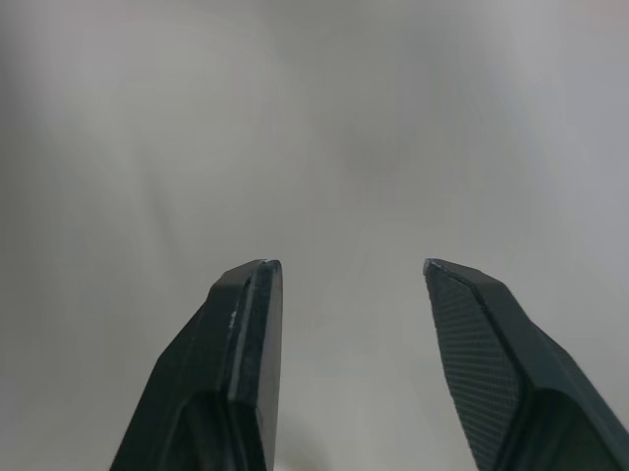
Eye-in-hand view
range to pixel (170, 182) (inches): 6.3
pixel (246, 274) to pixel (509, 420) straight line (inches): 2.1
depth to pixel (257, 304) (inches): 2.8
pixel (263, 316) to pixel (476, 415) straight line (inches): 1.7
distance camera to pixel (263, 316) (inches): 2.8
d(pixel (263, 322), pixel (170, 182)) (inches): 4.4
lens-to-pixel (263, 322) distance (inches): 2.7
